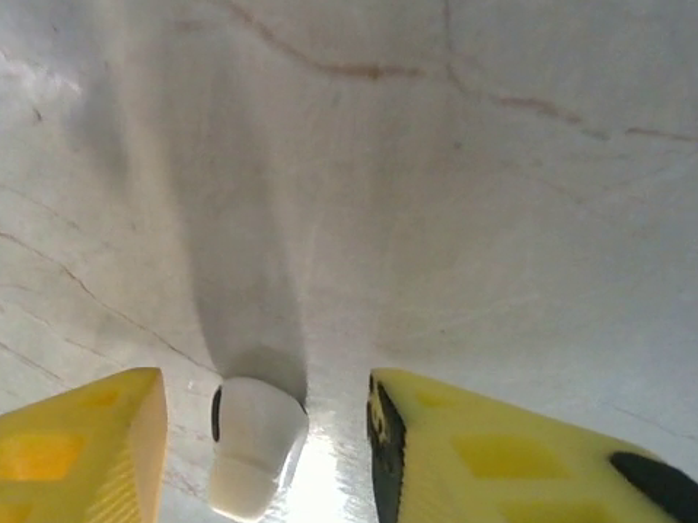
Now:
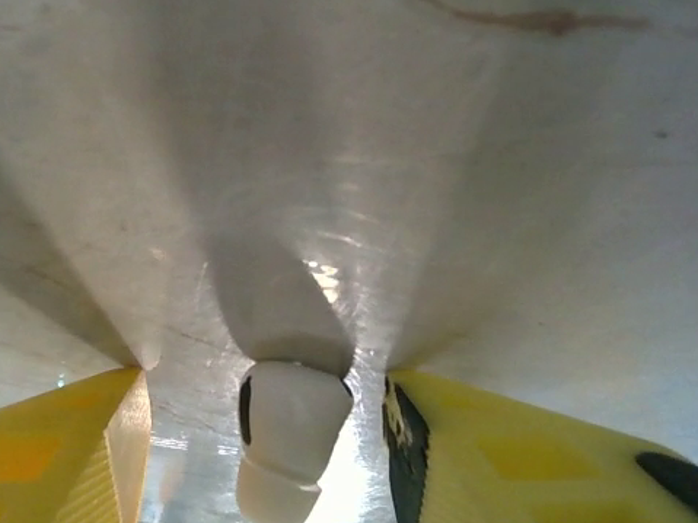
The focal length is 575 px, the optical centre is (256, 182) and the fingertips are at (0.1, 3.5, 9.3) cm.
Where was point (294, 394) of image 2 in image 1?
[258, 398]
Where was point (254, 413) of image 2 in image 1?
[223, 416]
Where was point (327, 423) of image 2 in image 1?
[284, 426]
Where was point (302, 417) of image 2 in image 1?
[265, 419]
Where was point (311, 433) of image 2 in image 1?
[272, 434]
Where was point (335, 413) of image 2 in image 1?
[291, 419]
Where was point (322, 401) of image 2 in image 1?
[279, 406]
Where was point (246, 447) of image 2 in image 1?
[216, 447]
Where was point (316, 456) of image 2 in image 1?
[278, 454]
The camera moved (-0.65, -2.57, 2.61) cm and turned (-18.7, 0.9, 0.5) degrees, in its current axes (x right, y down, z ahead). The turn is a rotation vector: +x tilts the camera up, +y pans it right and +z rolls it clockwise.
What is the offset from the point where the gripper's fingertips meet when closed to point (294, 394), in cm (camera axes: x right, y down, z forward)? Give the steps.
Match in image 1: (258, 398)
Lens distortion: small
Corrected for the turn = (258, 398) rotated by (18.7, -0.9, -0.5) degrees = (250, 201)
Disparity in y = 201 − 394 = -193 px
Pixels from centre = 201 − 182 = 19 px
Depth = (focal length × move down − pixels from centre × move ahead) ÷ disparity = (575 × (-2.57) − 19 × 2.61) ÷ (-193) = (-1477.75 − 49.59) ÷ (-193) = -1527.34 ÷ (-193) = 7.9 cm
Right of the camera = (x − centre x) × depth ÷ focal length = (294 − 256) × 7.9 ÷ 575 = 0.5 cm
Down from the camera = (y − centre y) × depth ÷ focal length = (394 − 182) × 7.9 ÷ 575 = 2.9 cm
Offset = (right, down, depth) − fingertips = (0.5, 2.9, 7.9) − (0.1, 3.5, 9.3) = (0.4, -0.6, -1.4) cm
Would the fingertips close on that exact spot? maybe
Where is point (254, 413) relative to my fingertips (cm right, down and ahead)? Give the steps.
Match in image 1: (223, 416)
Lens distortion: small
Corrected for the turn = (223, 416) rotated by (18.7, -0.9, -0.5) degrees = (218, 217)
Disparity in y = 217 − 413 = -196 px
Pixels from centre = 217 − 182 = 35 px
Depth = (focal length × move down − pixels from centre × move ahead) ÷ disparity = (575 × (-2.57) − 35 × 2.61) ÷ (-196) = (-1477.75 − 91.35) ÷ (-196) = -1569.1 ÷ (-196) = 8.0 cm
Right of the camera = (x − centre x) × depth ÷ focal length = (254 − 256) × 8.0 ÷ 575 = 0.0 cm
Down from the camera = (y − centre y) × depth ÷ focal length = (413 − 182) × 8.0 ÷ 575 = 3.2 cm
Offset = (right, down, depth) − fingertips = (0.0, 3.2, 8.0) − (0.1, 3.5, 9.3) = (-0.1, -0.3, -1.3) cm
Would the fingertips close on that exact spot? yes
